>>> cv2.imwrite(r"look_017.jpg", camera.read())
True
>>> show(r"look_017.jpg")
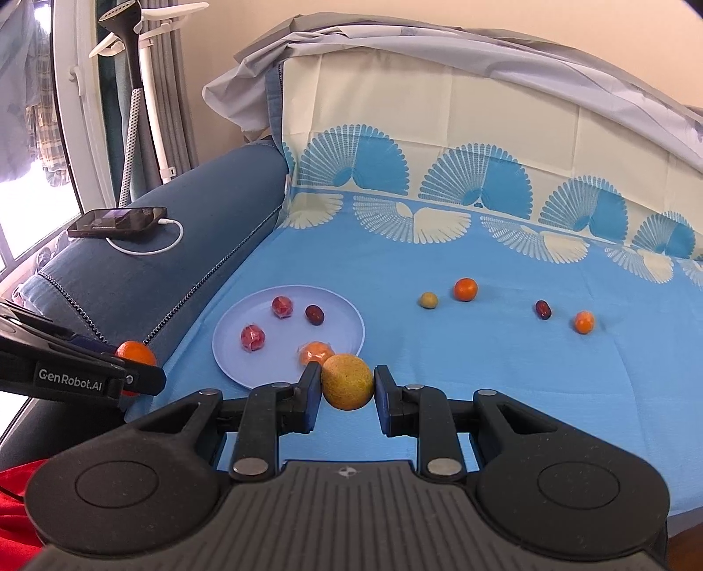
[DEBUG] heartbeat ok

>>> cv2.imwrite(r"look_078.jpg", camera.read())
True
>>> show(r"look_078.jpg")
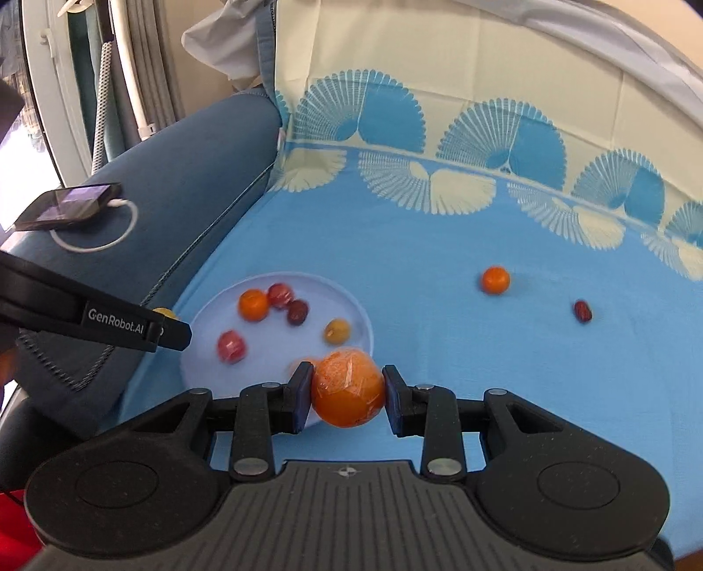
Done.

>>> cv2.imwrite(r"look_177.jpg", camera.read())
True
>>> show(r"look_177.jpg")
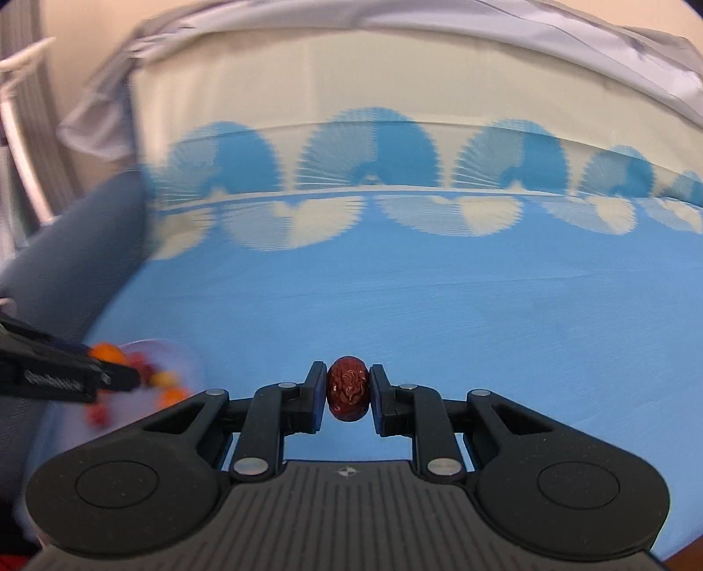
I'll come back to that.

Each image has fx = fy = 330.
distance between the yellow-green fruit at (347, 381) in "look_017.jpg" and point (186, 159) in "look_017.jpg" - 117.9 centimetres
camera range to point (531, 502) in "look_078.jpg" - 4.2 centimetres
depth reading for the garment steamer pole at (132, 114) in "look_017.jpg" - 62.6 centimetres
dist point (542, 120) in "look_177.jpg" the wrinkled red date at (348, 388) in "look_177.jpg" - 68.3 centimetres
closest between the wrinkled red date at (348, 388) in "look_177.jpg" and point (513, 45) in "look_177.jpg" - the wrinkled red date at (348, 388) in "look_177.jpg"
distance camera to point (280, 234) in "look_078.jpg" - 49.6 centimetres
